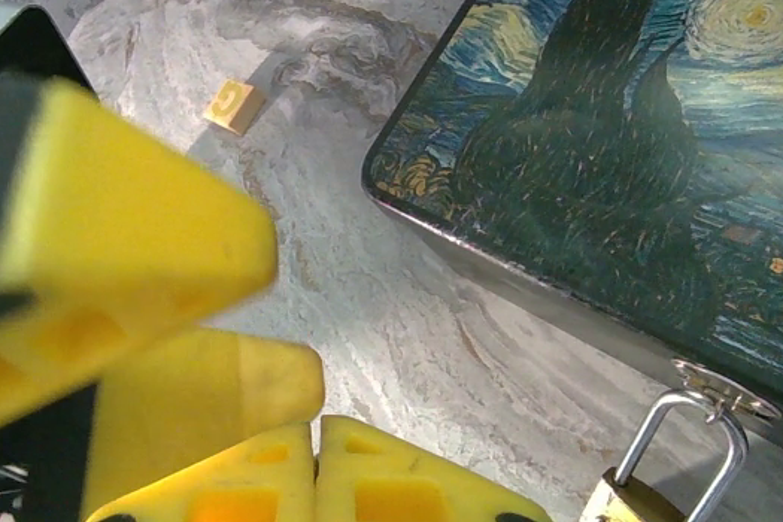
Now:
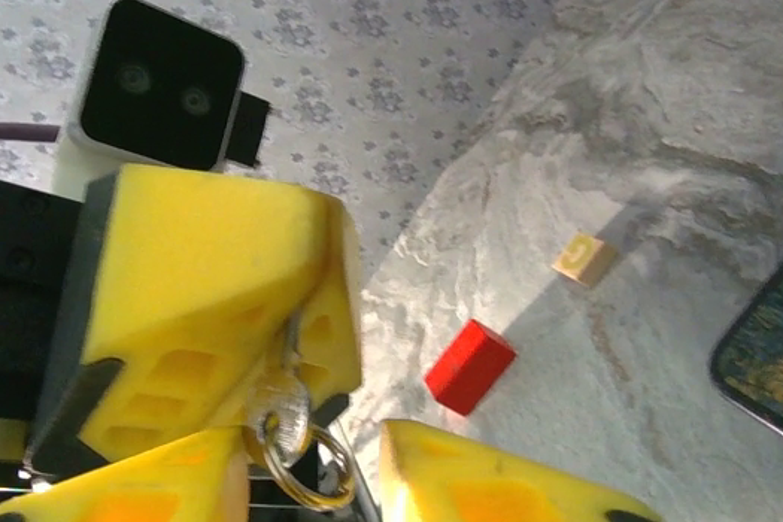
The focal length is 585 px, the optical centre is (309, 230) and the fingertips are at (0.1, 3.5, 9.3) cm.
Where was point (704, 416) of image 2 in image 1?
[343, 240]
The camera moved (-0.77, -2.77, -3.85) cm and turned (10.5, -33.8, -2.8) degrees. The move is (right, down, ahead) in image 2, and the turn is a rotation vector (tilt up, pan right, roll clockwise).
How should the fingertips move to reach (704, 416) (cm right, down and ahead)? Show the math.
Same point in image 1: (343, 240)
Lens distortion: too large to triangulate
Depth ≈ 27.4 cm
Right of the camera ≈ 18.8 cm
Down from the camera ≈ 8.9 cm
From the fingertips = (right, down, depth) - fingertips = (18.8, 8.9, 27.4) - (0.1, 3.5, 9.3) = (18.7, 5.4, 18.1) cm
Between the fingers? no
